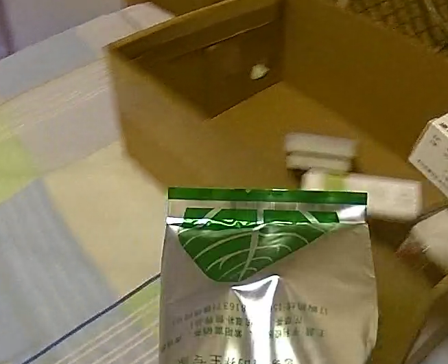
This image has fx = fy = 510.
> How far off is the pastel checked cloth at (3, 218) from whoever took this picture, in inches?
About 17.9 in.
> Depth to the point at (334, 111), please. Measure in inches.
I'd estimate 21.5 in.
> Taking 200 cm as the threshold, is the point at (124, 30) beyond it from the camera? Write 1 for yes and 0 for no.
0
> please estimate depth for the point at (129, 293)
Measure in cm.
Roughly 39.4 cm from the viewpoint.
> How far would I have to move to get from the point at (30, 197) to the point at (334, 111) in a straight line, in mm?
Somewhere around 326 mm.
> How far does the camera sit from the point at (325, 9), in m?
Close to 0.482 m.
